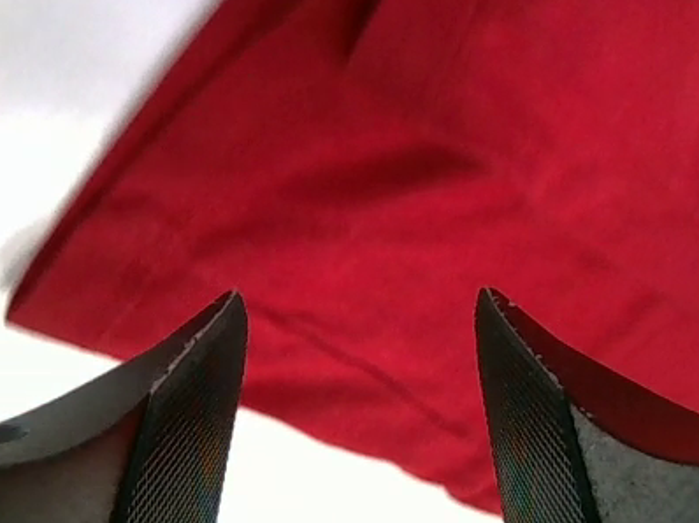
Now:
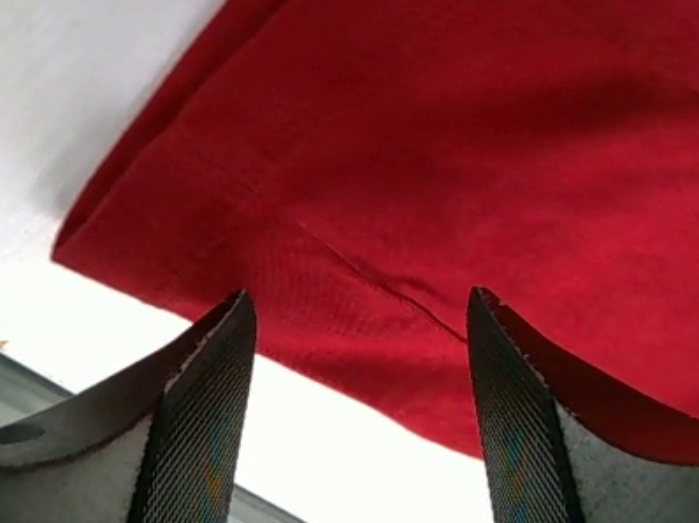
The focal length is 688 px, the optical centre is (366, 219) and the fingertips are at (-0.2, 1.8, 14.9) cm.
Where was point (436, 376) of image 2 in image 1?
[332, 391]
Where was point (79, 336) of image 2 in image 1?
[25, 389]
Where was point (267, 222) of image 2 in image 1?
[178, 276]
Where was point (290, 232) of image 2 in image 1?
[197, 283]
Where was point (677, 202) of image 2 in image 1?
[489, 235]
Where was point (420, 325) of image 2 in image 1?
[310, 351]
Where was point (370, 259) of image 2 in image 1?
[263, 300]
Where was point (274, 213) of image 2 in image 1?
[183, 269]
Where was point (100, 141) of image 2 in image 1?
[37, 235]
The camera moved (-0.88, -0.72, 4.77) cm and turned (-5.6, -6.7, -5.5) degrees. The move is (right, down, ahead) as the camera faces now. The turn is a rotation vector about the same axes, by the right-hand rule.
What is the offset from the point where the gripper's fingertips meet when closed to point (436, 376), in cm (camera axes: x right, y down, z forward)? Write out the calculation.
Same point in image 1: (332, 391)
Lens distortion: small
Corrected for the turn = (332, 391) rotated by (5.6, 6.7, 5.5) degrees = (400, 321)
Parallax in y = 321 - 376 = -55 px
Pixels from centre = 321 - 219 = 102 px
Depth = (focal length * move down - pixels from centre * move ahead) / parallax = (688 * (-0.72) - 102 * 4.77) / (-55) = (-495.36 - 486.54) / (-55) = -981.9 / (-55) = 17.9 cm
Right of the camera = (x - centre x) * depth / focal length = (436 - 366) * 17.9 / 688 = 1.8 cm
Down from the camera = (y - centre y) * depth / focal length = (376 - 219) * 17.9 / 688 = 4.1 cm
Offset = (right, down, depth) - fingertips = (1.8, 4.1, 17.9) - (-0.2, 1.8, 14.9) = (2.0, 2.3, 3.0) cm
Between the fingers? no
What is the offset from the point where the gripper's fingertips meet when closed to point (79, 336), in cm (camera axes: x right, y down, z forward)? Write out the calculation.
Same point in image 1: (25, 389)
Lens distortion: small
Corrected for the turn = (25, 389) rotated by (5.6, 6.7, 5.5) degrees = (114, 285)
Parallax in y = 285 - 336 = -51 px
Pixels from centre = 285 - 219 = 66 px
Depth = (focal length * move down - pixels from centre * move ahead) / parallax = (688 * (-0.72) - 66 * 4.77) / (-51) = (-495.36 - 314.82) / (-51) = -810.18 / (-51) = 15.9 cm
Right of the camera = (x - centre x) * depth / focal length = (79 - 366) * 15.9 / 688 = -6.6 cm
Down from the camera = (y - centre y) * depth / focal length = (336 - 219) * 15.9 / 688 = 2.7 cm
Offset = (right, down, depth) - fingertips = (-6.6, 2.7, 15.9) - (-0.2, 1.8, 14.9) = (-6.4, 0.9, 1.0) cm
Between the fingers? no
